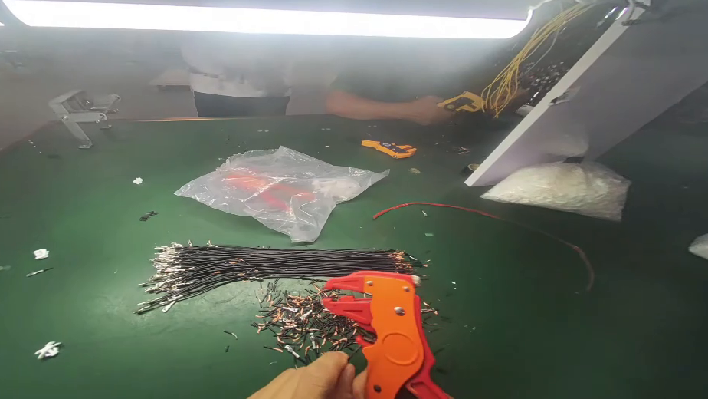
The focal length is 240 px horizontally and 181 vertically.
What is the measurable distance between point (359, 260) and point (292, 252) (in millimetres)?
91

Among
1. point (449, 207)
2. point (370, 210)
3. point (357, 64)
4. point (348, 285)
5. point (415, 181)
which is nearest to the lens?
point (348, 285)

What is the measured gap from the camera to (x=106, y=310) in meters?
0.21

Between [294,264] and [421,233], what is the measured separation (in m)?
0.21

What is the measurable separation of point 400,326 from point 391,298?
0.02m

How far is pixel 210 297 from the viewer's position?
25.6cm

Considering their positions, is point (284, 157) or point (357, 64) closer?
point (284, 157)

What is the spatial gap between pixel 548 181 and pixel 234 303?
545 mm

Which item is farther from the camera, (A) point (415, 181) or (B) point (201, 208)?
(A) point (415, 181)

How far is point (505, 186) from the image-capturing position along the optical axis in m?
0.53

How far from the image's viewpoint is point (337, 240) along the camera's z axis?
0.37 m

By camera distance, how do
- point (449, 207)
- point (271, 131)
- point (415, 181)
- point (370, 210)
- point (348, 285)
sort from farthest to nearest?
point (271, 131), point (415, 181), point (449, 207), point (370, 210), point (348, 285)

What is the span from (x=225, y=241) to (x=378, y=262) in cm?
21.8

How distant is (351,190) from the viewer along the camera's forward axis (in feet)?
1.49

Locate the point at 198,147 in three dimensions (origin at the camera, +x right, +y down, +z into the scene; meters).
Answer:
(-0.374, -0.171, 0.521)

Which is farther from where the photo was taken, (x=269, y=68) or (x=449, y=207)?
(x=269, y=68)

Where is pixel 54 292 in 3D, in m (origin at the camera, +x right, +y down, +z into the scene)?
(-0.350, 0.149, 0.212)

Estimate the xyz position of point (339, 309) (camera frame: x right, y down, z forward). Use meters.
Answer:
(-0.012, 0.112, 0.190)

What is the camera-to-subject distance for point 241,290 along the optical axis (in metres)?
0.27

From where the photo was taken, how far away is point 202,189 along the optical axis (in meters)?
0.34

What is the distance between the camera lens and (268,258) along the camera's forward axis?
12.18 inches

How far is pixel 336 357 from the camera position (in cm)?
15.4

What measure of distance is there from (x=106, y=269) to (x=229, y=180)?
0.740ft
